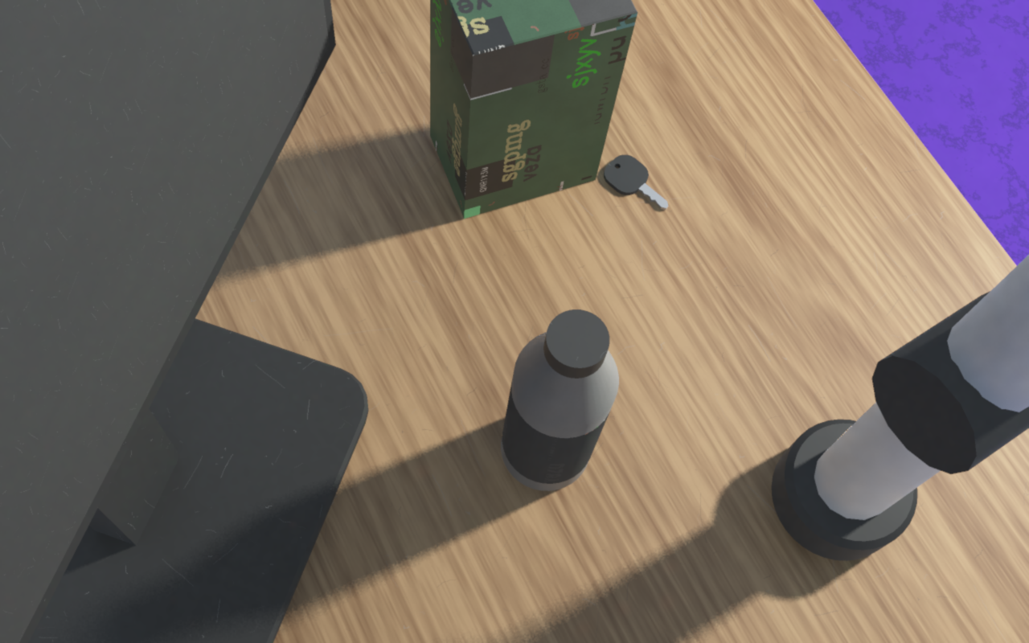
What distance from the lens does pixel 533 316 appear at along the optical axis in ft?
2.30

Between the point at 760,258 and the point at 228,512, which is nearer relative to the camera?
the point at 228,512

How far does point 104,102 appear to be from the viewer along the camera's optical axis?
40.1 cm

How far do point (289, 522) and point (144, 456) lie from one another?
91mm

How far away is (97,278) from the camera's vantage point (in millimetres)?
441

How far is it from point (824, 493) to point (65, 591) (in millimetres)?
420

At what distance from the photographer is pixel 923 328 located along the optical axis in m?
0.72

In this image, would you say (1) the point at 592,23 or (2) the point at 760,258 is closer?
(1) the point at 592,23

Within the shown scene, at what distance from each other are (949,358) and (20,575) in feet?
1.30

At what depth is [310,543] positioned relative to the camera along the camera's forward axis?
0.62 m

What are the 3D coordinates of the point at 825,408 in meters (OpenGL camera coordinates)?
(0.192, -0.054, -0.689)

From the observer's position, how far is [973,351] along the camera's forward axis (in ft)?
1.48

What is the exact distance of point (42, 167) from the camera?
14.74 inches

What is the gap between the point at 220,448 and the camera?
25.29 inches

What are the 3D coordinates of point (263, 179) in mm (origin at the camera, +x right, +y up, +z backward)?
(-134, 76, -594)

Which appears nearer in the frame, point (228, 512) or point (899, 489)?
point (899, 489)

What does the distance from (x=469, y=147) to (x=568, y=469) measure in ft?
0.64
